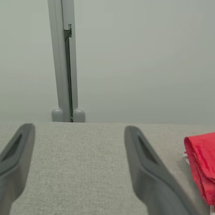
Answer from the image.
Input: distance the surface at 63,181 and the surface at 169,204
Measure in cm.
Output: approximately 24.7 cm
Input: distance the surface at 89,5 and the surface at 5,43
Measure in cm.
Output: approximately 26.6 cm
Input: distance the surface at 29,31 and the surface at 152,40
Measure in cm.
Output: approximately 34.0 cm
